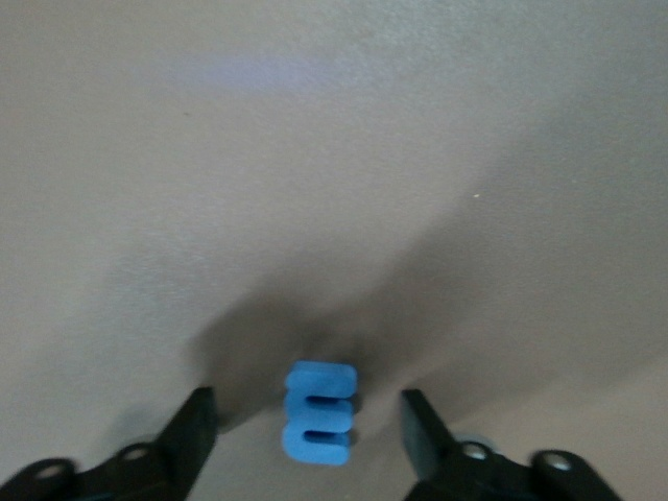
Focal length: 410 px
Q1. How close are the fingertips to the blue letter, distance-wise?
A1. The blue letter is located 2.6 cm from the end effector's fingertips.

